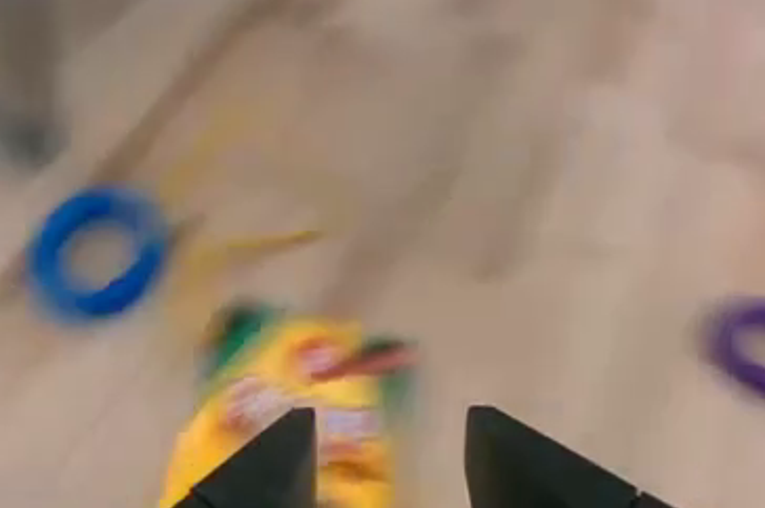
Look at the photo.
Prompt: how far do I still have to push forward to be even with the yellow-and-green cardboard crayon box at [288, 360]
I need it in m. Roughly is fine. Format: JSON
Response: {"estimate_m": 0.13}

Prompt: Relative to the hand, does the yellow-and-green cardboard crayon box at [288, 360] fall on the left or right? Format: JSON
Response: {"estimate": "left"}

